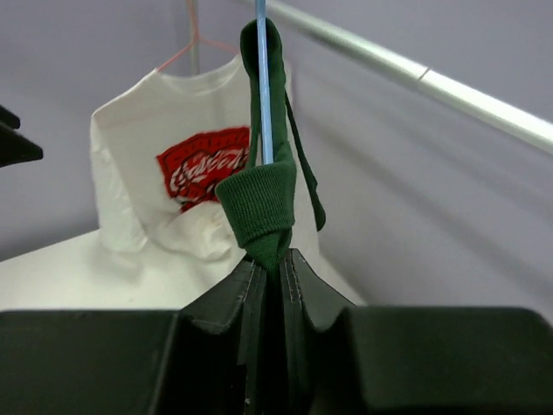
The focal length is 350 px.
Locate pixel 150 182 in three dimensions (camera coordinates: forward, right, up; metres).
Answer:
(0.708, -0.260, 0.052)

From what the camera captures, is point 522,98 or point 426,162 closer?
point 522,98

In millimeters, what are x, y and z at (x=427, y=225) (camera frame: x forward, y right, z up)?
(565, 248, -30)

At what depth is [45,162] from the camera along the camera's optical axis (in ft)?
2.208

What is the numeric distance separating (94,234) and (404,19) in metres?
0.744

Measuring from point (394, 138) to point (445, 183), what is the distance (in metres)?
0.109

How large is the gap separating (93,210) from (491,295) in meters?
0.814

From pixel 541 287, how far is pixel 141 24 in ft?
2.476

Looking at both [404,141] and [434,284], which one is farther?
[434,284]

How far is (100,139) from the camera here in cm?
56.5

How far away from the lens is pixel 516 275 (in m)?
0.467

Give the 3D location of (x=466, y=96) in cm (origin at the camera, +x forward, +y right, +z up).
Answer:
(26.9, 14.9, 8.7)

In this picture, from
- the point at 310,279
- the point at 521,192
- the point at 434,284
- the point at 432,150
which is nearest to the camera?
the point at 310,279

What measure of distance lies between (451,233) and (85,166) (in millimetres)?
717

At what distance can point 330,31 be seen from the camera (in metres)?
0.344

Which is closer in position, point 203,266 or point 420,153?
point 420,153

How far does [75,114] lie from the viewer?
65.0 centimetres

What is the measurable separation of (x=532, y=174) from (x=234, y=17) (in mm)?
609

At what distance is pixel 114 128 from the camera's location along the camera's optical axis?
0.581 metres

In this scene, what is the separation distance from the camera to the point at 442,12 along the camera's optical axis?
42.0 cm

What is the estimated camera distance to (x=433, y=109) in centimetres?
48.8

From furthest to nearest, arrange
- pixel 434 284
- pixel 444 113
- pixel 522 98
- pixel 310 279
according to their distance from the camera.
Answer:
pixel 434 284
pixel 444 113
pixel 522 98
pixel 310 279

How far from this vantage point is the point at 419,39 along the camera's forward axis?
456 millimetres
